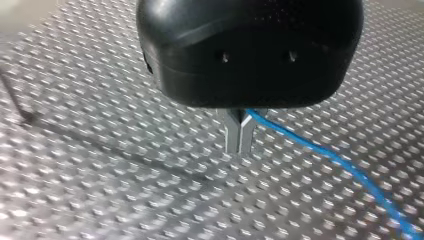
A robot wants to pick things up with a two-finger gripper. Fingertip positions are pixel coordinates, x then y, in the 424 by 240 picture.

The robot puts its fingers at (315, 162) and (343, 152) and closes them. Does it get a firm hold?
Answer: No

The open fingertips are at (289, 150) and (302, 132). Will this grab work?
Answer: Yes

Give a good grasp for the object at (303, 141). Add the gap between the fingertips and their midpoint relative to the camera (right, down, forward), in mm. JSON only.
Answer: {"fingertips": [[306, 157], [315, 139]], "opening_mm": 29, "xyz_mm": [102, 23, 322]}

